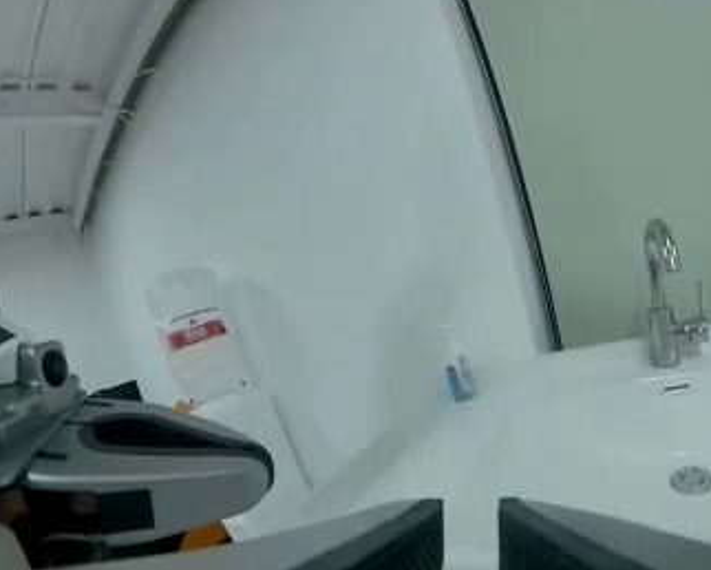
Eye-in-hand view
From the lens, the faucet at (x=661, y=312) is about 15.7 in away.
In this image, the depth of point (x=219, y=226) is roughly 54.1 in.
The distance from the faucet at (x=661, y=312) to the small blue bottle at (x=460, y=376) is 15.8 in.
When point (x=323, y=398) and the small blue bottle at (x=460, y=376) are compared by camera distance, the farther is point (x=323, y=398).
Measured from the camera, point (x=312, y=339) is 42.5 in away.
